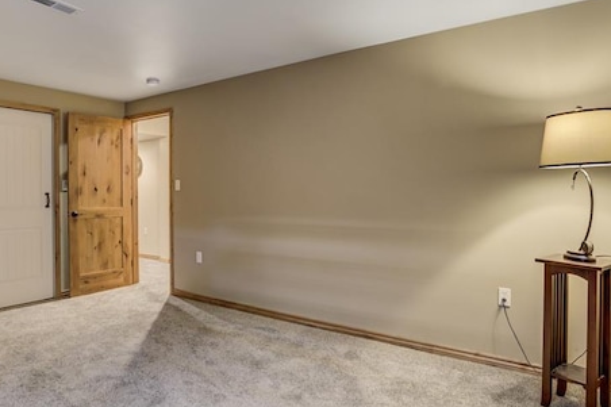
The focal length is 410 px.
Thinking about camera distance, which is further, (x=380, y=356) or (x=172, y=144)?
(x=172, y=144)

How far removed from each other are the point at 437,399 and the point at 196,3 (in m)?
2.62

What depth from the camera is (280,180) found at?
147 inches

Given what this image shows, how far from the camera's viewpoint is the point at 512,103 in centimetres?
275

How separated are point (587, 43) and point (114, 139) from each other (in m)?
4.51

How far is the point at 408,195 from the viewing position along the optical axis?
123 inches

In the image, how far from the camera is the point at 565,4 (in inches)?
101

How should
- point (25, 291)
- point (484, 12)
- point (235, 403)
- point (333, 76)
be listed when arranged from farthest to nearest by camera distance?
point (25, 291) > point (333, 76) > point (484, 12) > point (235, 403)

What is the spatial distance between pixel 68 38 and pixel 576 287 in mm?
3708

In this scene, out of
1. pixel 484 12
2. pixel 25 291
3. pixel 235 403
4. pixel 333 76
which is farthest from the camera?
pixel 25 291

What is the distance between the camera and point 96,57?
3.21 metres

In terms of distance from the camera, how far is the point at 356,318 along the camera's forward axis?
11.0 ft

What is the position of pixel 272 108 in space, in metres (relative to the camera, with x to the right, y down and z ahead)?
(-0.31, -0.88, 3.76)

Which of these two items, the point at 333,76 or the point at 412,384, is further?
the point at 333,76

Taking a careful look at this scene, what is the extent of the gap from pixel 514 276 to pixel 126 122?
4.36m

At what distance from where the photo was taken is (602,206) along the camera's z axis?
2.54 metres

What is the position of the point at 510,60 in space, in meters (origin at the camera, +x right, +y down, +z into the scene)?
(1.30, -0.92, 2.75)

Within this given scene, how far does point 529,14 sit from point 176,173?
3.47 metres

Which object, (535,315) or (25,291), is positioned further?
(25,291)

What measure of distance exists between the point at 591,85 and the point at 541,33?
44cm

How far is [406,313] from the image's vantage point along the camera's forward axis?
10.3 ft

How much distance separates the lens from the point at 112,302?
414cm

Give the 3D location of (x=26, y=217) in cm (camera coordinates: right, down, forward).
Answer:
(-287, 14, 401)
